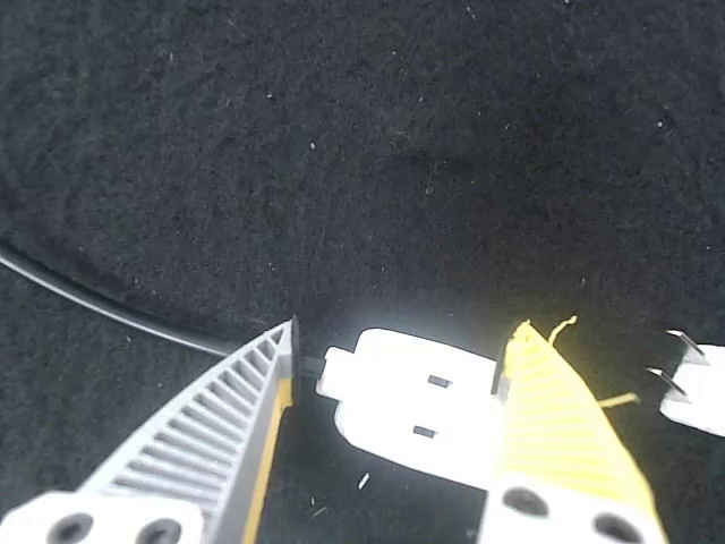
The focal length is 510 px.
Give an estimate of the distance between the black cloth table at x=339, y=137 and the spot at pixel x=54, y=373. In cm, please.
9.7 centimeters.
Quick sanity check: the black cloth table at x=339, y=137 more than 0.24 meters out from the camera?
Nope.
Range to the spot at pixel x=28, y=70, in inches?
5.3 inches.
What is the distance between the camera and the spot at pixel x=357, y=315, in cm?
14.1 centimeters.
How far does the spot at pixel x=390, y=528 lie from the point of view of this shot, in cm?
13.8 centimeters.
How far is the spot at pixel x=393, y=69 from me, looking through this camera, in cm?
14.5 centimeters.
